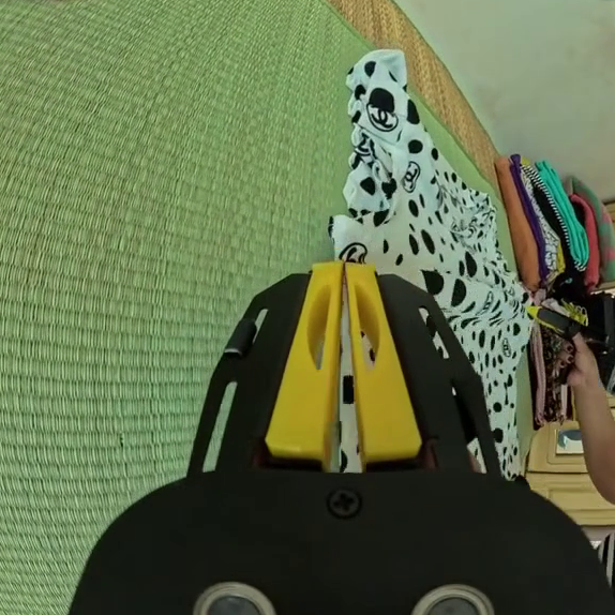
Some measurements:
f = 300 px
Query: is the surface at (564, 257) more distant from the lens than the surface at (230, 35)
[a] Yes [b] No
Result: a
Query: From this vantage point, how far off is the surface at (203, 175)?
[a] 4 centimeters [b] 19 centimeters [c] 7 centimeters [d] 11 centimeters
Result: b
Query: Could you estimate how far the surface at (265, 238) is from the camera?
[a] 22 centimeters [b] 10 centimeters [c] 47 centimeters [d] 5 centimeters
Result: a
